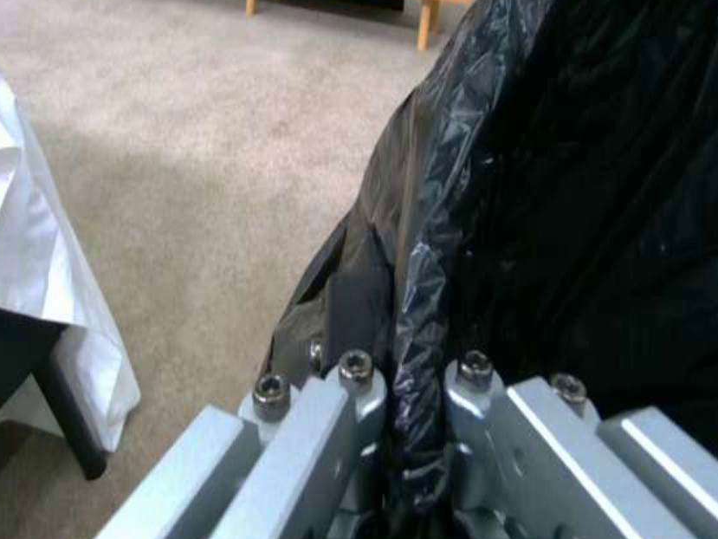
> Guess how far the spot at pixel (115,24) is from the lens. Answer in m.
I'd estimate 1.501 metres.
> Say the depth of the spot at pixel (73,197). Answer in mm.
I'd estimate 888 millimetres.
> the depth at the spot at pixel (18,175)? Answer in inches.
It's about 13.6 inches away.
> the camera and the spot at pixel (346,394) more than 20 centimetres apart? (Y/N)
N
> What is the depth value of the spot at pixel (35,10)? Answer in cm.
Looks like 153.9 centimetres.
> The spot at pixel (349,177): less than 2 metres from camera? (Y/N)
Y
